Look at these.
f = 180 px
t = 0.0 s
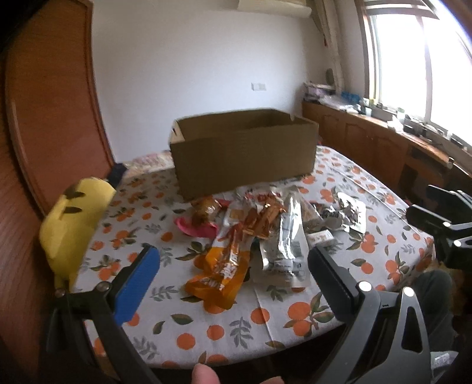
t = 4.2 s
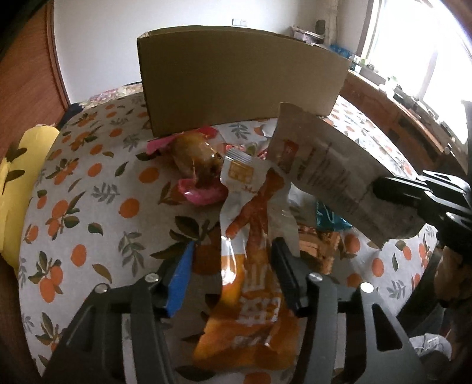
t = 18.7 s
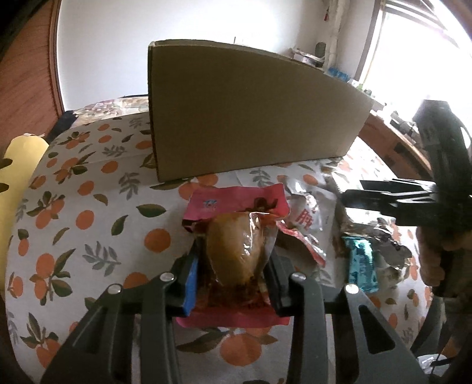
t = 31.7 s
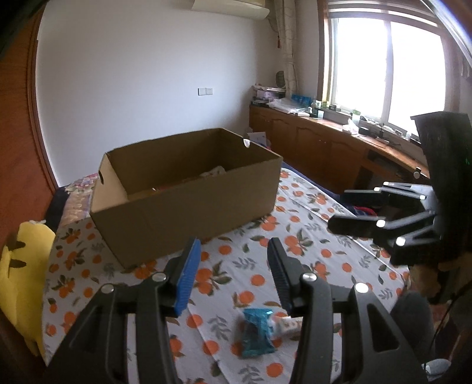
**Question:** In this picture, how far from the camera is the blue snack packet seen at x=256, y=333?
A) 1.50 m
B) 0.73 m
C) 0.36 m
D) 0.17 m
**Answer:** D

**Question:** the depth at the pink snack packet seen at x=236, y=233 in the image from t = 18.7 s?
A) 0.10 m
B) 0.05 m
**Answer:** A

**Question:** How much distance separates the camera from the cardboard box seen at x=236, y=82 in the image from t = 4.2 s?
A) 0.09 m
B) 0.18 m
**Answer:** B

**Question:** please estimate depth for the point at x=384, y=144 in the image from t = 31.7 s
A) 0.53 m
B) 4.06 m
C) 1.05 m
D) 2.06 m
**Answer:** C

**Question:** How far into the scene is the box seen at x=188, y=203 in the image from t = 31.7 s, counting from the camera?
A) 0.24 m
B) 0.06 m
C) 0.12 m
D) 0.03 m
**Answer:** A

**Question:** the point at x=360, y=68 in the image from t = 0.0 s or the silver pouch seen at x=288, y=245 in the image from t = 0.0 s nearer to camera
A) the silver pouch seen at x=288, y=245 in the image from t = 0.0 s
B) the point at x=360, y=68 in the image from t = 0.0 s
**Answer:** A

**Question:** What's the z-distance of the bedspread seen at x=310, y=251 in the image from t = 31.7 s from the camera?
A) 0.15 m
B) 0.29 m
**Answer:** B

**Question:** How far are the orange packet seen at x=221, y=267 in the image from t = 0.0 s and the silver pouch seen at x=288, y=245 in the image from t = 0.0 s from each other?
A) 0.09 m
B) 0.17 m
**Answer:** A

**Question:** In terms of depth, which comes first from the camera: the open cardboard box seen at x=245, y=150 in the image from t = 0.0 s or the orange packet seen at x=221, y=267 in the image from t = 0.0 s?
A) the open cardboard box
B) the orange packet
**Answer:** B

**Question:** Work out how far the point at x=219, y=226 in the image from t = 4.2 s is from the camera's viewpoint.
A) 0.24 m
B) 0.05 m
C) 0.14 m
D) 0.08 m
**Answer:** C

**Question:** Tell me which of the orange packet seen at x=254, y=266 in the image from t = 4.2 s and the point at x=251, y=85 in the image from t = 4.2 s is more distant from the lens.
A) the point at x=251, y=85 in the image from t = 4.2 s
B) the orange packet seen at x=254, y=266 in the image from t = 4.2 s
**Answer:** A

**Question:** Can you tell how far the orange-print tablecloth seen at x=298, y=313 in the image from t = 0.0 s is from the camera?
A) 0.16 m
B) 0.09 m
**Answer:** A

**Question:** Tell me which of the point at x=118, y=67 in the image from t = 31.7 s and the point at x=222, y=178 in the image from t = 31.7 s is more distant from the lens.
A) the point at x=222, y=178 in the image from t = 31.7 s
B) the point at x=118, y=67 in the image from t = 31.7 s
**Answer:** B

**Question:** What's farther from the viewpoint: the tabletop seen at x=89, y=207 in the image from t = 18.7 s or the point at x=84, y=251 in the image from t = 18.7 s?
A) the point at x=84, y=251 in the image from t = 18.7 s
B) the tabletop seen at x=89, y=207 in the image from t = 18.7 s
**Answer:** B

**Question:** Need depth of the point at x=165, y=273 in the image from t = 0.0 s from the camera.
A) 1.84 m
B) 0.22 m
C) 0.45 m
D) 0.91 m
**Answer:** B

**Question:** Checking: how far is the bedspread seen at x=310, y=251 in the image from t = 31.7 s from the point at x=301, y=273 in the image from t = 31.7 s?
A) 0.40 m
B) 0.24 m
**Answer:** B

